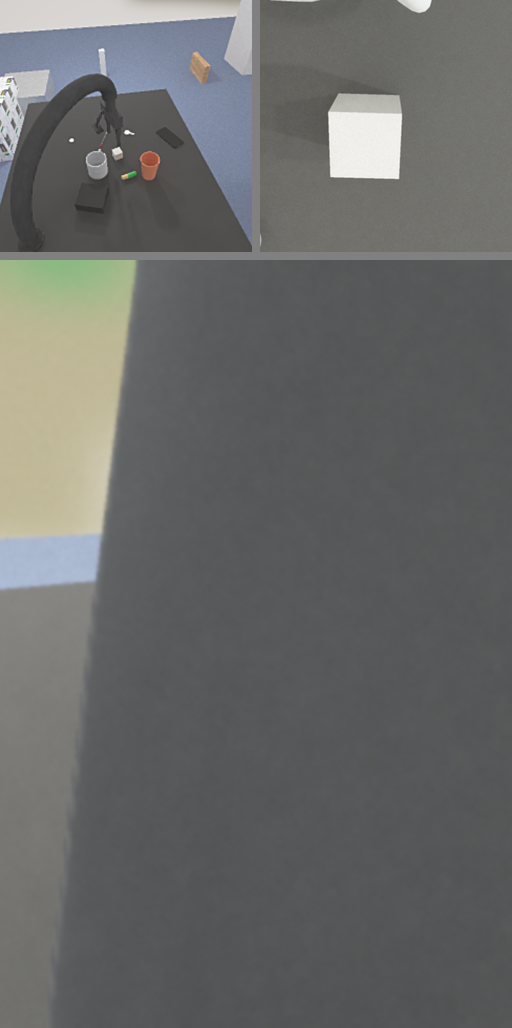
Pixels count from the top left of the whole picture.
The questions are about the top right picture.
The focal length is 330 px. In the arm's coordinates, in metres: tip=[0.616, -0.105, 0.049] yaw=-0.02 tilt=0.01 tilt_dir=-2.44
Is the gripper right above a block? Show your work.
Block: pixel (365, 136)
Where the gripper would land: (384, 132)
Gap right in the image: about -0.011 m
Gap up in the image: about -0.003 m
Image right, in the arm's axes = (cos(yaw), sin(yaw)) = (cos(-0.02), sin(-0.02)) = (1.000, -0.020)
Image up, in the arm's axes = (-sin(yaw), cos(yaw)) = (0.020, 1.000)
Move = gap right * image right + gap up * image up = -0.011 * (1.000, -0.020) + (-0.003) * (0.020, 1.000) = (-0.011, -0.003) m
Goal = tip + move = (0.616, -0.105) + (-0.011, -0.003) = (0.605, -0.108) m
Length of the move = sqrt((-0.011)^2 + (-0.003)^2) = 0.011 m
Lined up (within 0.02 m)? 0.011 < 0.02, so yes
